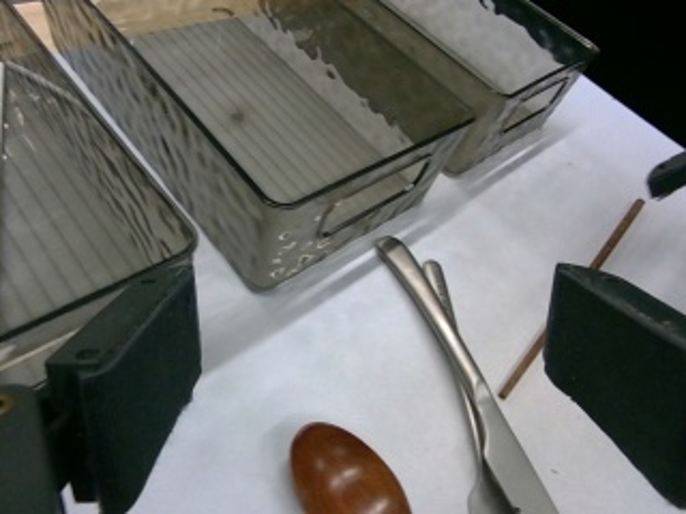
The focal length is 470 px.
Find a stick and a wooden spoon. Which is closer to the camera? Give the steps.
Stick: pixel (631, 215), depth ≈ 38.6 cm
Wooden spoon: pixel (344, 478), depth ≈ 19.8 cm
Compare the depths: 19.8 < 38.6
Answer: wooden spoon
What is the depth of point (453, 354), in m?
0.26
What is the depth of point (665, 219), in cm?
39.8
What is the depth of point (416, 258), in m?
0.30
